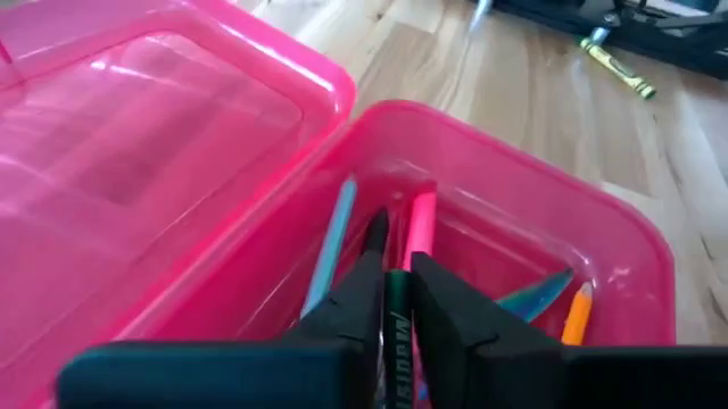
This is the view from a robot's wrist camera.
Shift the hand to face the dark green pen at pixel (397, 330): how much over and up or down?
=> 3mm left and 3mm down.
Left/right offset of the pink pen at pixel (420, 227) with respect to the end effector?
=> 12mm right.
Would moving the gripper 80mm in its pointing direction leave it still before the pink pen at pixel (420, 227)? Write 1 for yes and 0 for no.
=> 0
